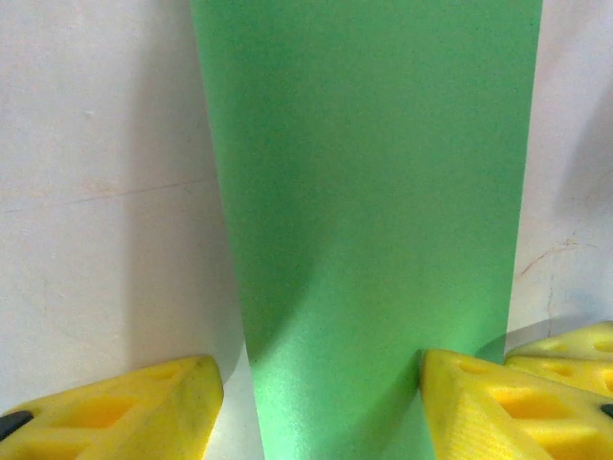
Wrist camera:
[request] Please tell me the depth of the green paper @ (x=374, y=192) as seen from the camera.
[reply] 3.3 in.
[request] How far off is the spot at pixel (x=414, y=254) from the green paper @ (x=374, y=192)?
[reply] 0.8 in.
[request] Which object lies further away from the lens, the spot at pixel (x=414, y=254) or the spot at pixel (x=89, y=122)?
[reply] The spot at pixel (x=414, y=254).
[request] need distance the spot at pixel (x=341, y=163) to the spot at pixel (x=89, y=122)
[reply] 1.9 in.
